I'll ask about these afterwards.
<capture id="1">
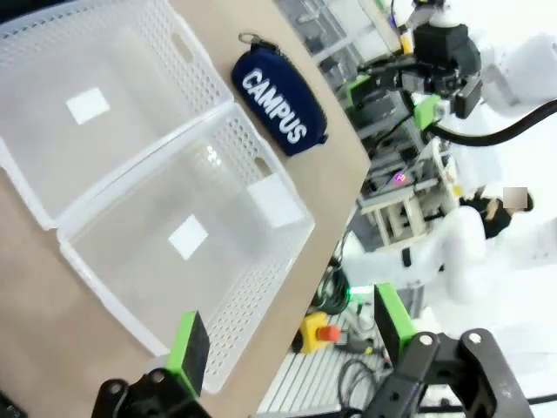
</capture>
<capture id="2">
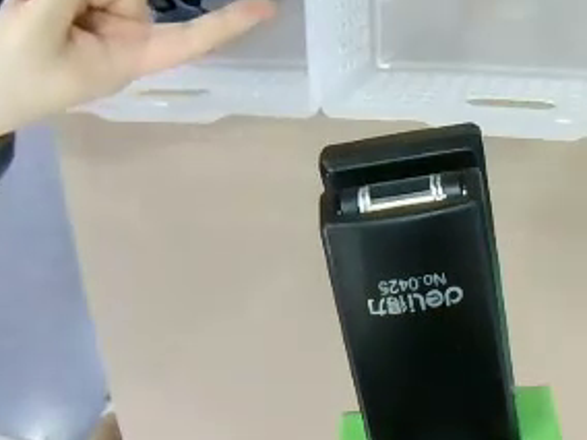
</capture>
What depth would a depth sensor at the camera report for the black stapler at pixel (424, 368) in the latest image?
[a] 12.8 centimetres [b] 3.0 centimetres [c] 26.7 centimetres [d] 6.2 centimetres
a
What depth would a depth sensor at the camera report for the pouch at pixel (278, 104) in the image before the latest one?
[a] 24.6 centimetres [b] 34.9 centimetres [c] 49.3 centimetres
c
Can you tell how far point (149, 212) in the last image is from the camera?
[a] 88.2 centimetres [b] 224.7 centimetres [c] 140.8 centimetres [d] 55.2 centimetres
d
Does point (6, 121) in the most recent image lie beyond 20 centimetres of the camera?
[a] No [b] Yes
b
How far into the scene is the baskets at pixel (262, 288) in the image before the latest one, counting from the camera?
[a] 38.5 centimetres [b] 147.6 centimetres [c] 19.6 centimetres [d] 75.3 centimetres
a
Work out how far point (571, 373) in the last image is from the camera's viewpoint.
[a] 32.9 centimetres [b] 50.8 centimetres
b
